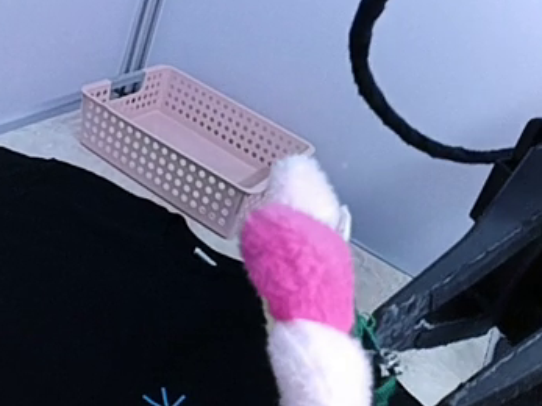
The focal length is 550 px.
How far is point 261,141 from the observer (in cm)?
85.3

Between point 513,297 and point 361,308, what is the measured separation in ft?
1.72

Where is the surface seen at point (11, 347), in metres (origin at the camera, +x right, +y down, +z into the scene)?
(-0.236, 0.133, 0.455)

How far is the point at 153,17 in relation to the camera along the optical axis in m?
0.91

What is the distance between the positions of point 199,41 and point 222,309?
0.50 meters

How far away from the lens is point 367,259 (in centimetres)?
77.0

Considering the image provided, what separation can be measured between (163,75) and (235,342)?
50.4 cm

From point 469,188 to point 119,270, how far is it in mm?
500

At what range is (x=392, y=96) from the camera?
0.77m

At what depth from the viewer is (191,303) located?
58.3 centimetres

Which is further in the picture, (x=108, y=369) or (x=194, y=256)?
(x=194, y=256)

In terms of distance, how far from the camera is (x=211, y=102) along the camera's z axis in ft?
2.86

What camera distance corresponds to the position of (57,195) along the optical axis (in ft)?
2.11

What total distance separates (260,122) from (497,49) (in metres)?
0.37

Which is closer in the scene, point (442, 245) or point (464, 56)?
point (464, 56)

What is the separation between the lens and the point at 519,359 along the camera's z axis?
11.3 cm

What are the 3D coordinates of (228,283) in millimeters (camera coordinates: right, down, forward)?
(-49, 92, 627)

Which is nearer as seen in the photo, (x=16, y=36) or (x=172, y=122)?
(x=16, y=36)

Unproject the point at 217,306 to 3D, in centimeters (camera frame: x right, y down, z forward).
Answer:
(-5.8, 11.3, 59.2)

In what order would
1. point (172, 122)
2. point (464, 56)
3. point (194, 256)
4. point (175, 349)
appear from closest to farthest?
point (175, 349) < point (194, 256) < point (464, 56) < point (172, 122)

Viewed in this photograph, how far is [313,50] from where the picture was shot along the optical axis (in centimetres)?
80.8

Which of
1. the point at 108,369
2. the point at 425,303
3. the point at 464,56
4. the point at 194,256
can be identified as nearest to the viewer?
the point at 425,303

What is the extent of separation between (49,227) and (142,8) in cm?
46.8
